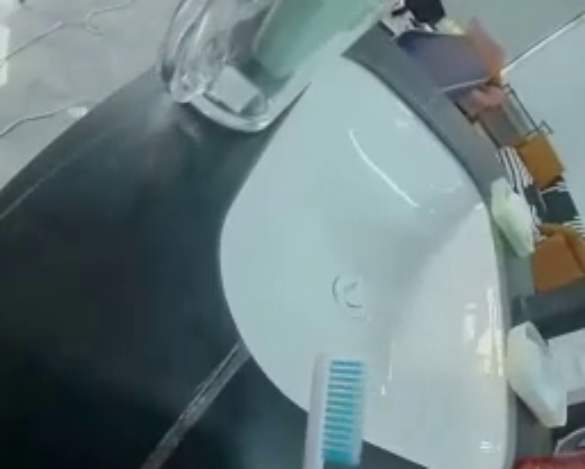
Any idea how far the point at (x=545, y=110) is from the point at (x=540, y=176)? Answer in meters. 0.91 m
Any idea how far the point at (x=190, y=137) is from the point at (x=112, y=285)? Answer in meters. 0.09 m
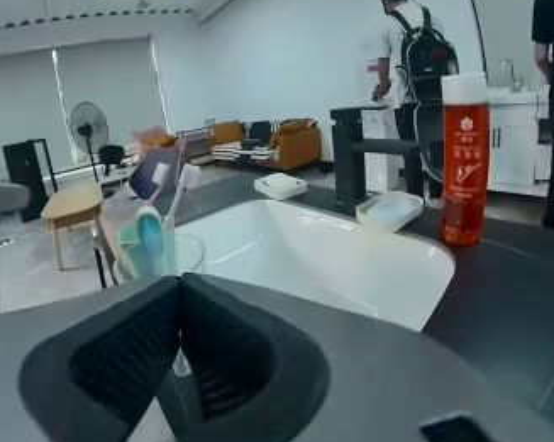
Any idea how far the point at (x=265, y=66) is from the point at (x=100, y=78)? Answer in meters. 2.67 m
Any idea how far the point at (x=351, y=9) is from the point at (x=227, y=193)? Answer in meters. 2.78 m
